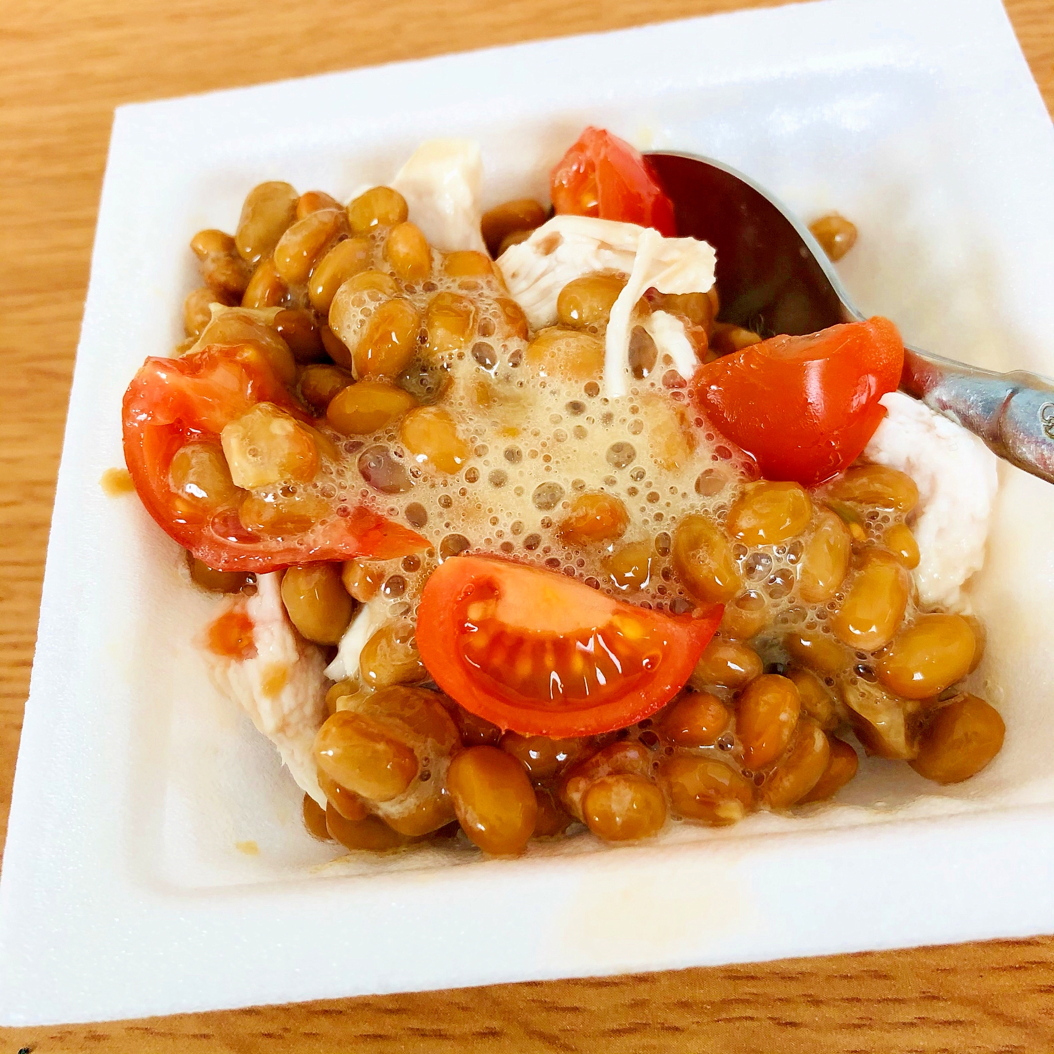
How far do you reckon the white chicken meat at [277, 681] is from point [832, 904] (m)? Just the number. 0.051
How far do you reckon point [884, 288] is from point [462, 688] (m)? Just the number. 0.067
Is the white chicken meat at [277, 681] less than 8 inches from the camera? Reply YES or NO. YES
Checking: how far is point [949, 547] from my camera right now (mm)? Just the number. 116
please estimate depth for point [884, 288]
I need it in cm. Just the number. 13.7
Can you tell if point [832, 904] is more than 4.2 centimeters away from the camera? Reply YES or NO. YES
